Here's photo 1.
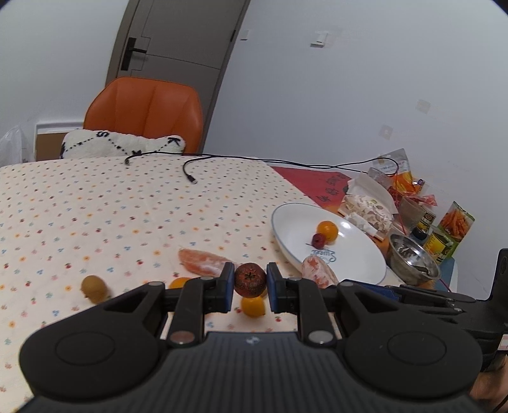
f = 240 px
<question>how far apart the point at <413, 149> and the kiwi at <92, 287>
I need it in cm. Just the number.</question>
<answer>100.3</answer>
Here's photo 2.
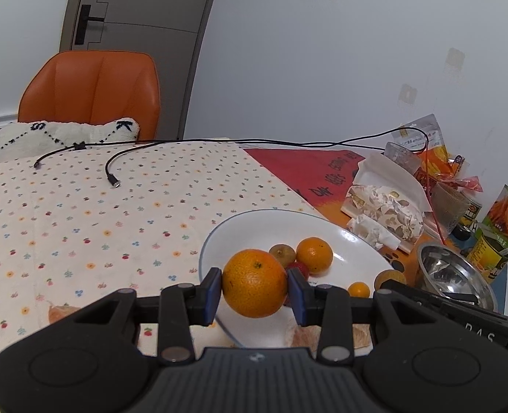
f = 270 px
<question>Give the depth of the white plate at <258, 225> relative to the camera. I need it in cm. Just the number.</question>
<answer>29.2</answer>
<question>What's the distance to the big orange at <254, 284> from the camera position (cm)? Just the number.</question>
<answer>13.8</answer>
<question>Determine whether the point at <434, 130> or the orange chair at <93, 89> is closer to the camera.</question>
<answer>point at <434, 130></answer>
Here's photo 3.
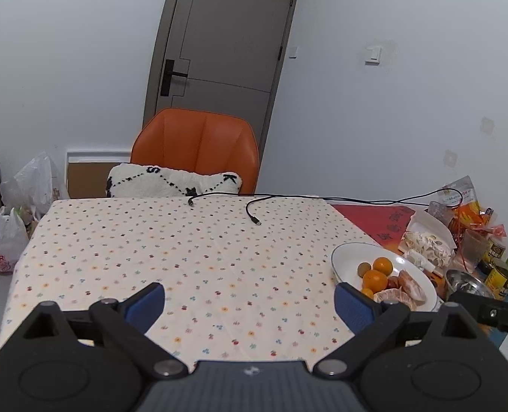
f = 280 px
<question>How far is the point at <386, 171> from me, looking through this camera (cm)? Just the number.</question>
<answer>111.8</answer>
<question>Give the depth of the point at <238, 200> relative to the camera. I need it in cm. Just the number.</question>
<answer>68.8</answer>
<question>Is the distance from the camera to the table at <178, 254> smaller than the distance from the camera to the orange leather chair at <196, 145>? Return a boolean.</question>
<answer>True</answer>
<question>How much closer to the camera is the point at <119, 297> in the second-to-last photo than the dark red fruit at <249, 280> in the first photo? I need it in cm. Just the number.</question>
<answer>5.1</answer>
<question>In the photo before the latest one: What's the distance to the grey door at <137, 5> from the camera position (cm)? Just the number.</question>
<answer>112.7</answer>
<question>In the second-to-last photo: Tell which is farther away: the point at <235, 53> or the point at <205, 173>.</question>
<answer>point at <235, 53></answer>
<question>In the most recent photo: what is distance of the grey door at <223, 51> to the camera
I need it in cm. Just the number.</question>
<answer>161.4</answer>
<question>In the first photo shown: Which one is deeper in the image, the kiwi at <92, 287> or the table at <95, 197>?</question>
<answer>table</answer>
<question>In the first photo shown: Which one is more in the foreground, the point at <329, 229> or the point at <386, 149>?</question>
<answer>point at <329, 229></answer>
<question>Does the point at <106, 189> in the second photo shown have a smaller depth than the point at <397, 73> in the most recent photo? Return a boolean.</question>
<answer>True</answer>
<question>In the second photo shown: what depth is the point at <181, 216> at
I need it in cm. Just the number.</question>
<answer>32.0</answer>
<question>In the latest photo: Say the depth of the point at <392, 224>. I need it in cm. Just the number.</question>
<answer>77.4</answer>
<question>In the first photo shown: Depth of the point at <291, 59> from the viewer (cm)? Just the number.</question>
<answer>112.8</answer>
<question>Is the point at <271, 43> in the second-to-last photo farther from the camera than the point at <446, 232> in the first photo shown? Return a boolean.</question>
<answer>True</answer>
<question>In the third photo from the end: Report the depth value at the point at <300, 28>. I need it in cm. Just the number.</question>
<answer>104.0</answer>
